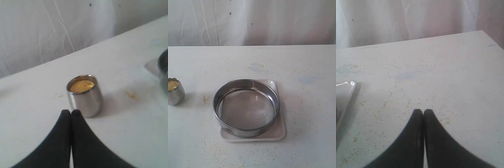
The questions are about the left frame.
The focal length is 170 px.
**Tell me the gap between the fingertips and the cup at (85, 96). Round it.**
From the fingertips, the distance to the cup at (85, 96) comes to 21cm.

